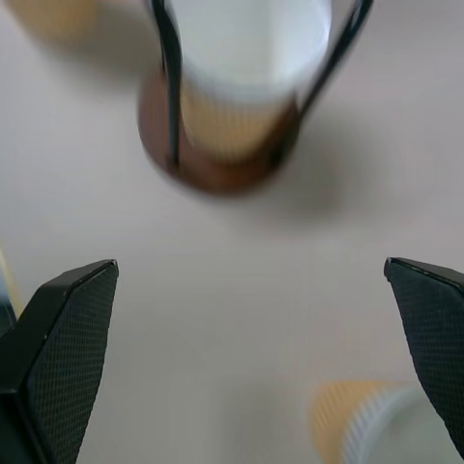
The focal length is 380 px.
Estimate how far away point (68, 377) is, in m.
0.07
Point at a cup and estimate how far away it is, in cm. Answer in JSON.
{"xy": [56, 19], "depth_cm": 23.7}
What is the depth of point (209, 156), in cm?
24.2
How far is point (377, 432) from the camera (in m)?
0.15
